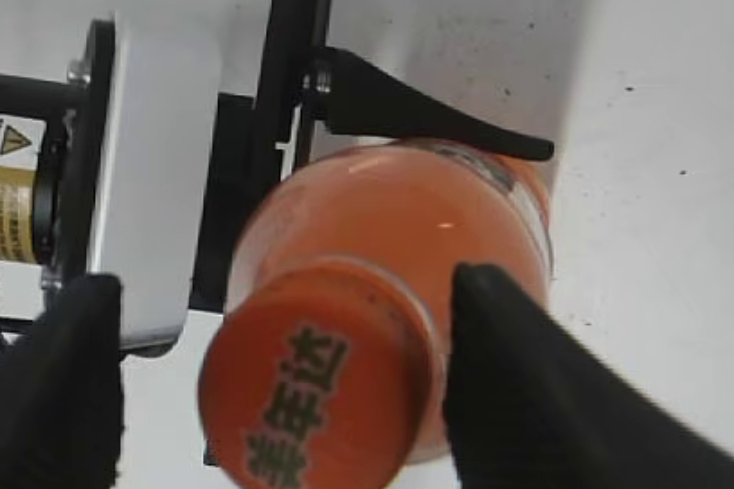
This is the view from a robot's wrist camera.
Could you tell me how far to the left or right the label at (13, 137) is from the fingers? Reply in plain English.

For the fingers to line up with the label at (13, 137), the hand should shift 7.2cm to the left.

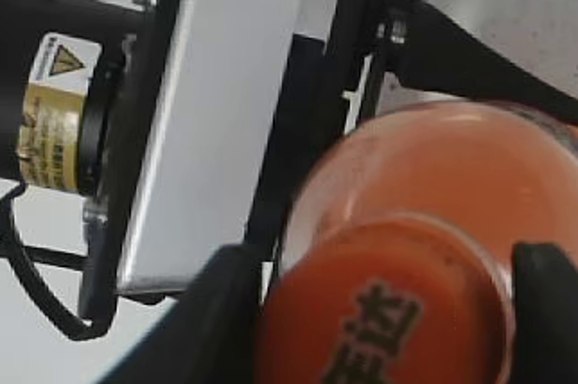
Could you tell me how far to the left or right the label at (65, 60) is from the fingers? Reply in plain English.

For the fingers to line up with the label at (65, 60), the hand should shift 8.1cm to the left.

